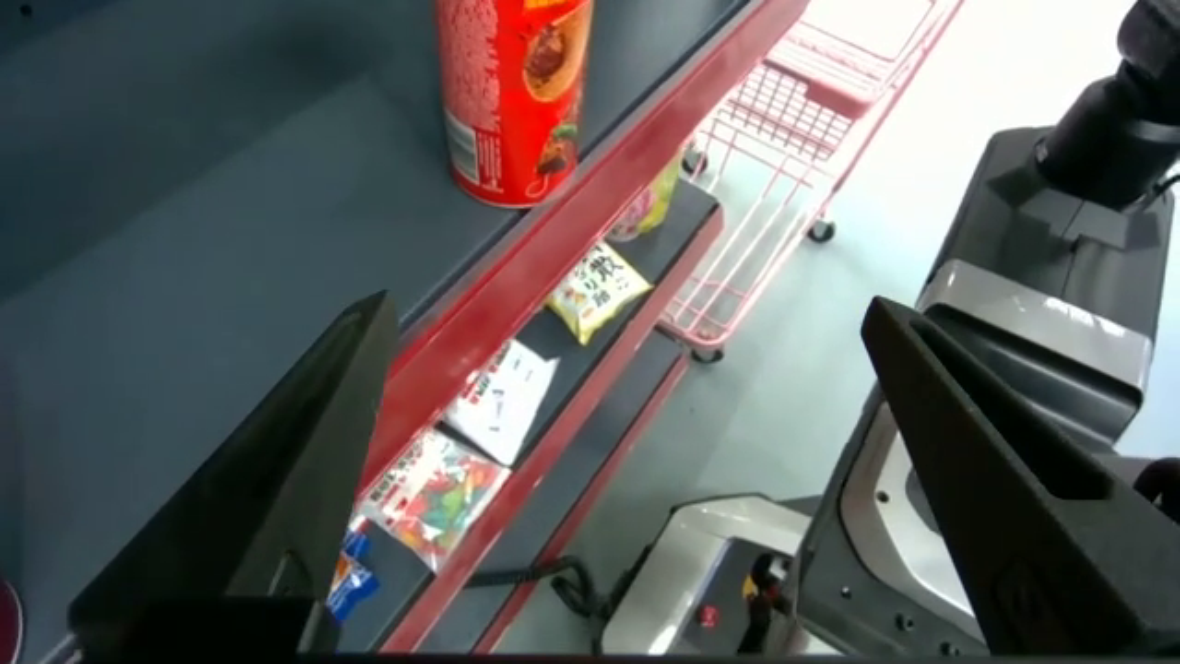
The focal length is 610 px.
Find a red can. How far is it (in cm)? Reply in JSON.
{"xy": [513, 43], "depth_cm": 23.8}
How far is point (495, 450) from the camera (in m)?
0.666
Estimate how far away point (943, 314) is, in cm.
43.6
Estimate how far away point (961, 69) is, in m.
2.046
